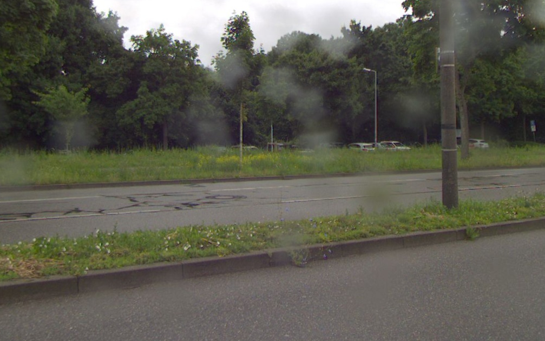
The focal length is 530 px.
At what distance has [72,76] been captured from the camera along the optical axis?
37.6 m

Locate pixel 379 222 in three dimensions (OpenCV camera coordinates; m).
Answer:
(1.38, 0.64, 7.10)

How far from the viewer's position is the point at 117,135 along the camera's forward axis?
40.3 metres

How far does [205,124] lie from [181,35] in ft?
32.5

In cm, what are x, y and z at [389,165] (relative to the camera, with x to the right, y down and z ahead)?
(511, -25, 2397)

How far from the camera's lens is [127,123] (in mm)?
39950

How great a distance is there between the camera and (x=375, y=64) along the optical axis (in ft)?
189

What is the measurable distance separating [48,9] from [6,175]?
5011 mm

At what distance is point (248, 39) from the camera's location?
68.2 ft

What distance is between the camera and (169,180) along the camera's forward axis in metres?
18.0

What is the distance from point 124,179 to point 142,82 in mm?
23827

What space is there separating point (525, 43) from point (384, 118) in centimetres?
2768

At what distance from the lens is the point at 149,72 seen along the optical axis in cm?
4056

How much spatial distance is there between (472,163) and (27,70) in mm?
27765

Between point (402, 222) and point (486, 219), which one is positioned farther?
point (486, 219)

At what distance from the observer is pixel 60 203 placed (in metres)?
10.6

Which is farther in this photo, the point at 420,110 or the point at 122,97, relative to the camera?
the point at 420,110

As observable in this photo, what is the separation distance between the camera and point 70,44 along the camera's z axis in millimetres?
37615

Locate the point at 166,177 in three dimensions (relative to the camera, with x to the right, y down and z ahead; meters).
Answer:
(-3.61, 0.21, 17.93)

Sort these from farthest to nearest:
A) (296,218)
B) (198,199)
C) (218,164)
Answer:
(218,164)
(198,199)
(296,218)

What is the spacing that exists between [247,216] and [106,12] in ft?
130

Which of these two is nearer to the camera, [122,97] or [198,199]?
[198,199]

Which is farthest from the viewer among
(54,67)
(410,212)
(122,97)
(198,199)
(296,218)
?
(122,97)
